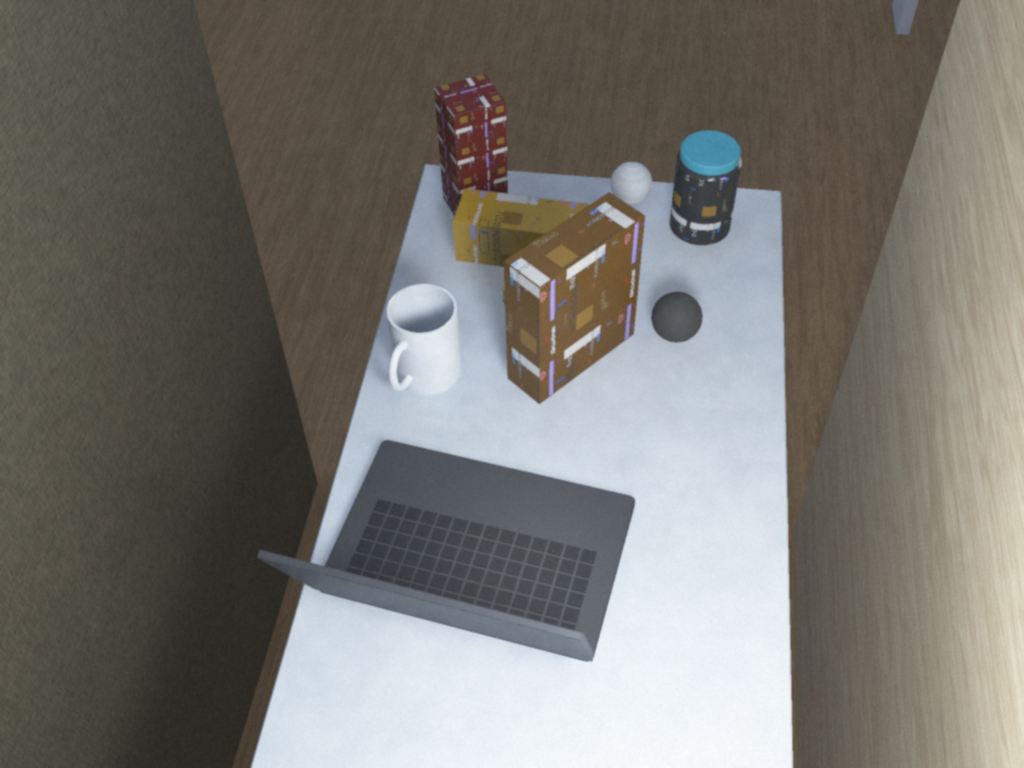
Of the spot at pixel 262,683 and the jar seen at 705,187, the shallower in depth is the jar seen at 705,187.
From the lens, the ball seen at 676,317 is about 1.45 m away.
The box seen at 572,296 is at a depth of 1.34 m.
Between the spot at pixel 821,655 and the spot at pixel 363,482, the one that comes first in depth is the spot at pixel 363,482.
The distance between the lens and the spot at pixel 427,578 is 1.27 m.
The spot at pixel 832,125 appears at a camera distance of 3.26 m.
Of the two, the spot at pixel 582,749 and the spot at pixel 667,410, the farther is the spot at pixel 667,410.
